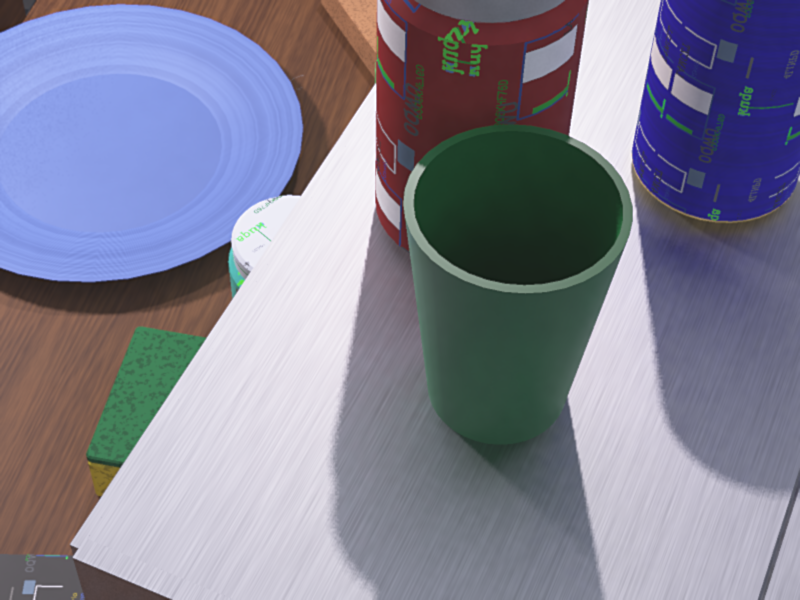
pixel (110, 233) camera depth:
96.9 centimetres.
depth at pixel (154, 57):
107.0 centimetres.
viewer distance to the plate @ (134, 140):
102.3 centimetres.
true distance the cup @ (514, 235) to the plate @ (134, 140):
56.1 centimetres.
pixel (139, 346) camera depth:
86.6 centimetres.
pixel (594, 35) distance from pixel (310, 307):
19.3 centimetres.
the cup @ (514, 235) z-depth:
51.3 centimetres.
